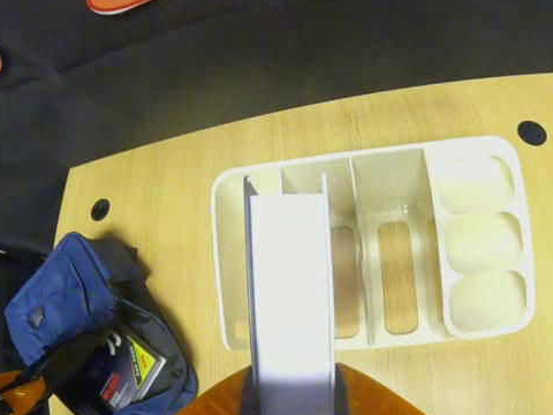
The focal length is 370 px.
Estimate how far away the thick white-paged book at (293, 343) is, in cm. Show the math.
True size ≈ 3.0 cm
Opposite edges: (251, 345), (333, 342)
Apparent size = √((333 - 251)² + (345 - 342)²) = 82 px
Distance from the camera = focal length × true size / apparent size = 370 × 3.0 / 82 = 13.5 cm
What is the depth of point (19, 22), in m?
0.303
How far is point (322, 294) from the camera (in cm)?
13.0
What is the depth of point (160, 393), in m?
0.527
